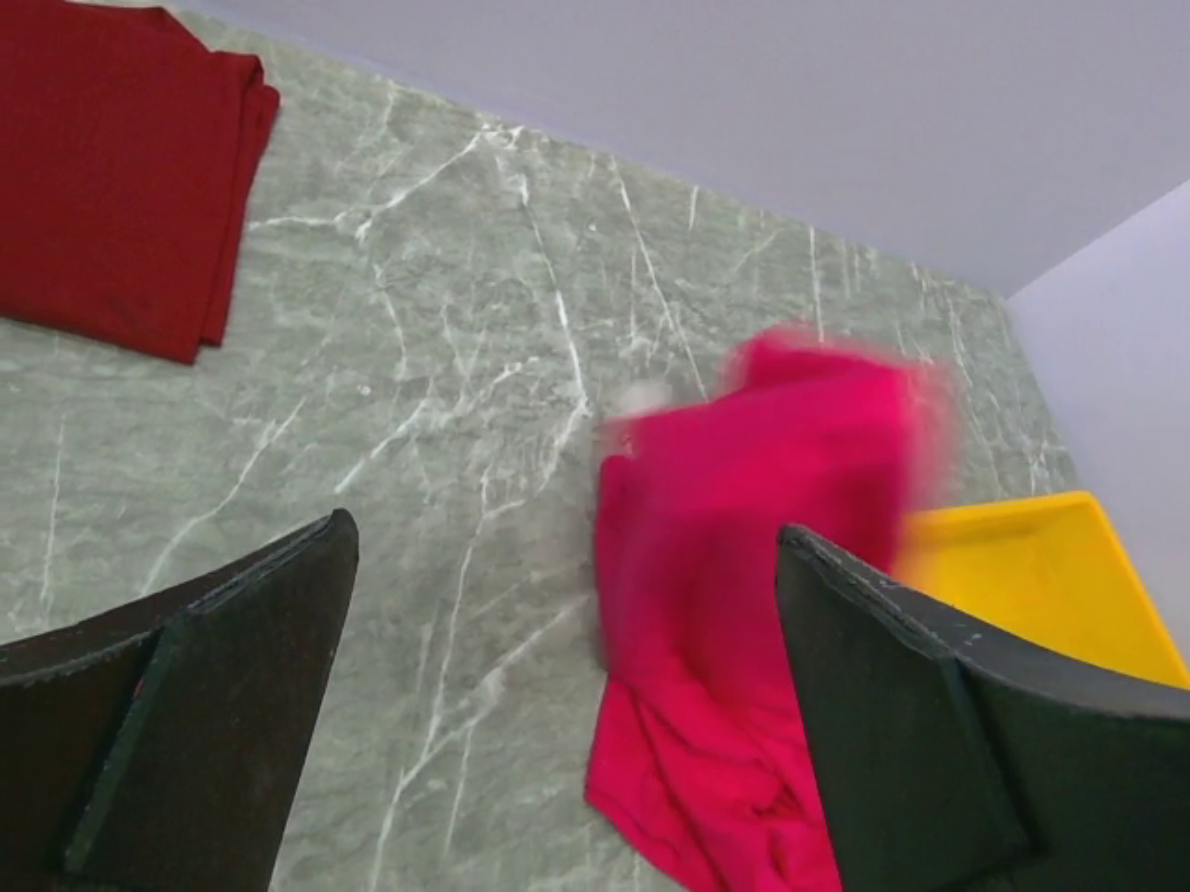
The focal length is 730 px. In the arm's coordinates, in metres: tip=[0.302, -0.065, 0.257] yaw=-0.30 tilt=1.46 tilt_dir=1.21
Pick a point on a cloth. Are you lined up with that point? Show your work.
Cloth: pixel (134, 134)
Spot straight below the gripper: (327, 736)
Gap right in the picture ≈ -0.168 m
Gap up in the picture ≈ 0.290 m
Picture right, in the arm's axes = (cos(yaw), sin(yaw)) = (cos(-0.30), sin(-0.30)) = (0.955, -0.296)
Picture up, in the arm's axes = (-sin(yaw), cos(yaw)) = (0.296, 0.955)
Move = gap right × picture right + gap up × picture up = -0.168 × (0.955, -0.296) + 0.290 × (0.296, 0.955) = (-0.075, 0.327) m
New position = tip + move = (0.302, -0.065) + (-0.075, 0.327) = (0.227, 0.262) m
Length of the move = √((-0.075)² + 0.327²) = 0.335 m
Lined up (within 0.02 m)? 0.335 ≥ 0.02, so no
